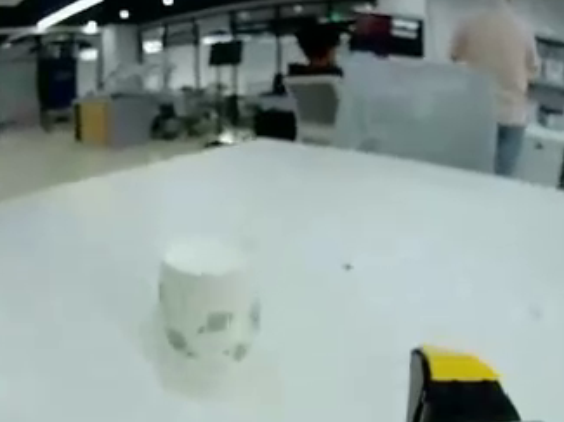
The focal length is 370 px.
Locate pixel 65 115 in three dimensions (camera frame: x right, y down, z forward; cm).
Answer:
(-337.4, -151.9, 493.6)

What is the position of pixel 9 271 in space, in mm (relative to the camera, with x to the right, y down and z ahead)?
(-263, 66, 287)

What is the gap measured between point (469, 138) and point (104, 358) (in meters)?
0.888

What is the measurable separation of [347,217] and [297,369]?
0.968 feet

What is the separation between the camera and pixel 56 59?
15.186 ft

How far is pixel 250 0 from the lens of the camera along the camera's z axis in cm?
512.9

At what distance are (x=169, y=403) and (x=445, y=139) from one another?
34.21 inches

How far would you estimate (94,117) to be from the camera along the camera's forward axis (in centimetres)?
473.6

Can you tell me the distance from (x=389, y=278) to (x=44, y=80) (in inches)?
240.80

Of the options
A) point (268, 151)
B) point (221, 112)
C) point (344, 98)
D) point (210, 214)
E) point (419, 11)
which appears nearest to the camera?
point (210, 214)

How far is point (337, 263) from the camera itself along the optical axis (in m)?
0.371

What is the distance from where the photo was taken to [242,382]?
0.688ft

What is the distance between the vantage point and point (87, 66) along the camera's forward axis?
4913 millimetres

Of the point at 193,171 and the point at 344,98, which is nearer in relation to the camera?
the point at 193,171

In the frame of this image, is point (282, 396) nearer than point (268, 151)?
Yes

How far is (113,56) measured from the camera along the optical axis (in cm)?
490.5

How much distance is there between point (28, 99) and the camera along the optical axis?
470.6cm

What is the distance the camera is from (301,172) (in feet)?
2.390

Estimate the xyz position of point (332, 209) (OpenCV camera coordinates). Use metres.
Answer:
(0.073, -0.002, 0.525)

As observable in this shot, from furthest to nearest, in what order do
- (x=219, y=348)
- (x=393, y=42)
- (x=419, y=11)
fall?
(x=419, y=11) > (x=393, y=42) > (x=219, y=348)

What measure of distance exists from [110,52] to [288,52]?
2823 mm

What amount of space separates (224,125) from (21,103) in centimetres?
339.9

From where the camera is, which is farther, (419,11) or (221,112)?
(221,112)
